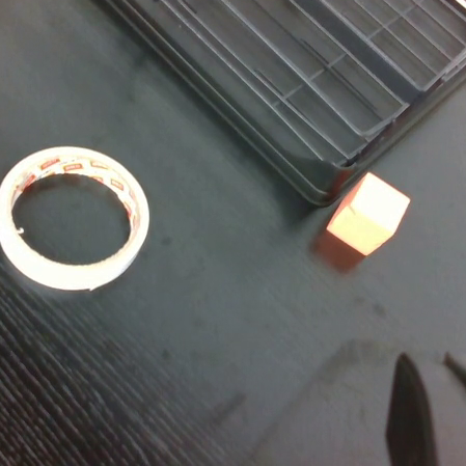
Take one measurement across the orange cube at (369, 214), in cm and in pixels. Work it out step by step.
Real span ≈ 5.2 cm
Edge pixels: (349, 245), (389, 185)
Apparent span = √((389 − 349)² + (245 − 185)²) = 72 px
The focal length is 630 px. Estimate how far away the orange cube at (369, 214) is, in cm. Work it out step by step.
Depth = focal length × real span ÷ apparent span = 630 × 5.2 ÷ 72 = 45.5 cm
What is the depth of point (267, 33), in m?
0.533
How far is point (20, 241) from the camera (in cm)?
36.8
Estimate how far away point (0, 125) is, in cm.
42.6
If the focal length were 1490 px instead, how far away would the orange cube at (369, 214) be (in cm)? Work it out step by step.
Depth = focal length × real span ÷ apparent span = 1490 × 5.2 ÷ 72 = 107.6 cm
